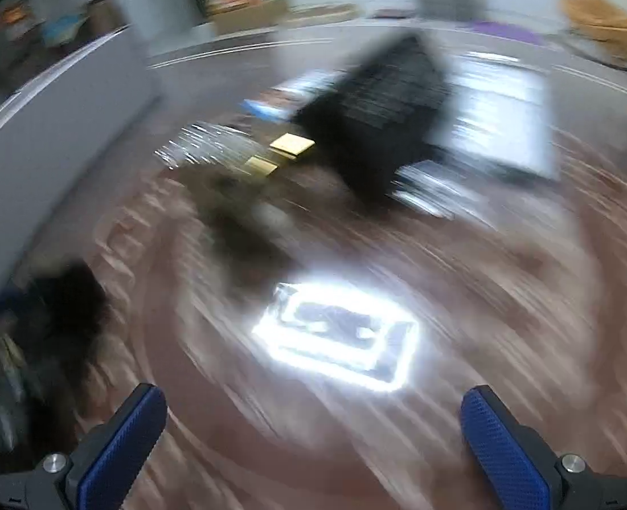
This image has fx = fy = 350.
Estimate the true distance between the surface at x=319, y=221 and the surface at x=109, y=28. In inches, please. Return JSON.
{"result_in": 178.5}
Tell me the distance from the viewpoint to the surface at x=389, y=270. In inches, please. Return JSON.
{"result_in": 5.7}
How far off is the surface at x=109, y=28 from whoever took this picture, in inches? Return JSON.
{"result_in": 116.1}
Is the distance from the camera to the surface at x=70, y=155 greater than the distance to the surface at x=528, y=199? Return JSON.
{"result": true}
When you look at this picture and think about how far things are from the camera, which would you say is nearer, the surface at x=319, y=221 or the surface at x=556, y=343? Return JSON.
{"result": "surface at x=556, y=343"}
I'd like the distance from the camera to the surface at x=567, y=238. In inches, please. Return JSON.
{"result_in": 5.4}
